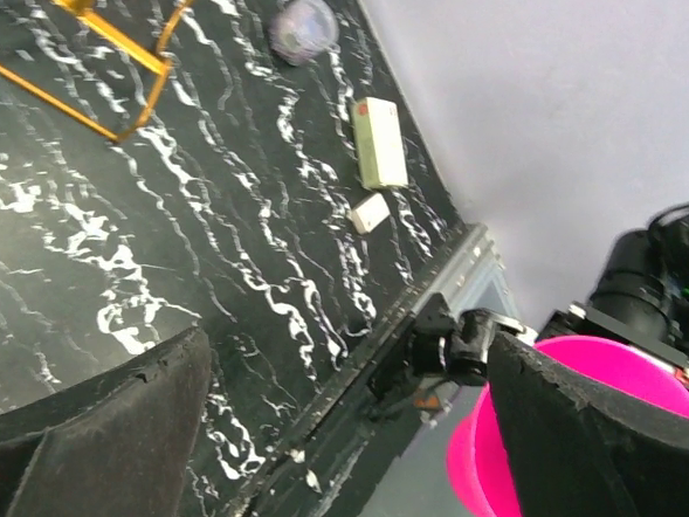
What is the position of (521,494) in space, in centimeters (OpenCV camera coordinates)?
(4.0, 5.3, 11.1)

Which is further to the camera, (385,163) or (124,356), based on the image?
(385,163)

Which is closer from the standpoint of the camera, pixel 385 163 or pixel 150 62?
pixel 150 62

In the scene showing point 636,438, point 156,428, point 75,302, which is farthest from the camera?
point 75,302

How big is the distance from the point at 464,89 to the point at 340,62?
0.20m

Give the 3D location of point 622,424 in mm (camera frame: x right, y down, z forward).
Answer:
(41, 25, 73)

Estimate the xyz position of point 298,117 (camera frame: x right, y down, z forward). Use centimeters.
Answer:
(-5.3, -16.6, 60.1)

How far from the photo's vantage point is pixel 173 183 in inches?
18.70

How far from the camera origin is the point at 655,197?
2.236 feet

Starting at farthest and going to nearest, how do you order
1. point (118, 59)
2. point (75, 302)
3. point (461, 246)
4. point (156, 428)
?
point (461, 246)
point (118, 59)
point (75, 302)
point (156, 428)

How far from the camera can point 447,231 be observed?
2.609 ft

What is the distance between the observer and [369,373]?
623mm

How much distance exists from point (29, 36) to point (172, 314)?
249mm

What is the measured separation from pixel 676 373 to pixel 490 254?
56.8 cm

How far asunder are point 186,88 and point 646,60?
534 mm

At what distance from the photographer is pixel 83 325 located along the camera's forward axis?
15.84 inches

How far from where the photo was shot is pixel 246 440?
1.613ft

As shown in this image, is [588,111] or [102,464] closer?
[102,464]

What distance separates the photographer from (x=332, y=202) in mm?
623

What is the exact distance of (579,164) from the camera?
0.71 m

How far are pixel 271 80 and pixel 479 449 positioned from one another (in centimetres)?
49.6

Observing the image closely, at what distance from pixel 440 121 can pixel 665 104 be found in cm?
30.1

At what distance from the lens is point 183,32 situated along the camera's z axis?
505 millimetres
